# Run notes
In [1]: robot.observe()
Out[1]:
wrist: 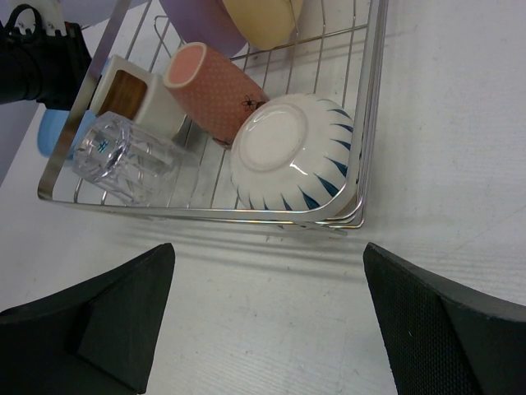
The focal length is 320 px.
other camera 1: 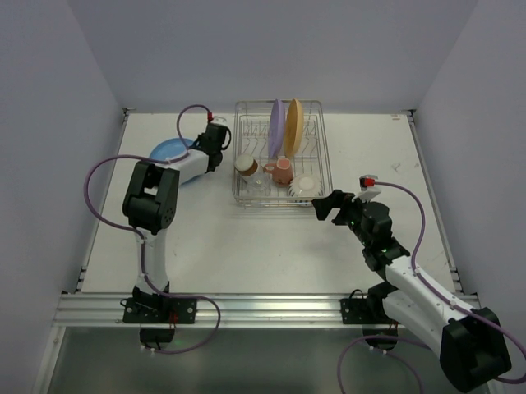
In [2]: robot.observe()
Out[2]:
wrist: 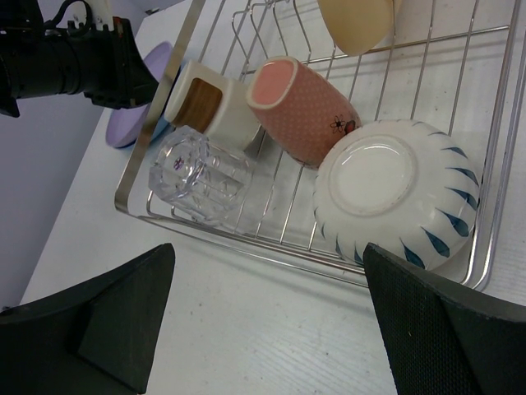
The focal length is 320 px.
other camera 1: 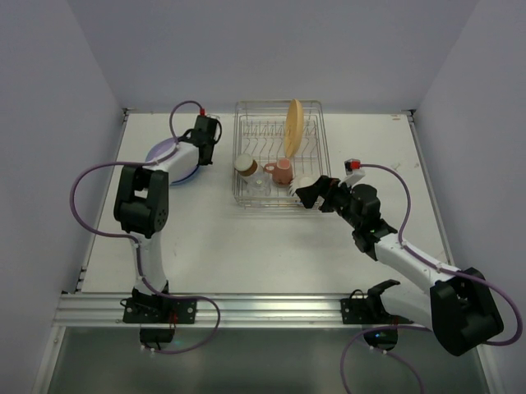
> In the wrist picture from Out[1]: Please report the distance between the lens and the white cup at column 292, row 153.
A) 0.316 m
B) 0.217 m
B)
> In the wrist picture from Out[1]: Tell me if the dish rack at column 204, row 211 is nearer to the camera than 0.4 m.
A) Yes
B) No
A)
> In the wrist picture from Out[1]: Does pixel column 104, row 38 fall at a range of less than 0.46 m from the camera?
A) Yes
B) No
A)
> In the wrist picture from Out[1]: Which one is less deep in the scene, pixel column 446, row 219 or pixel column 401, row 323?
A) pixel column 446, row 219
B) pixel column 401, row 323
B)
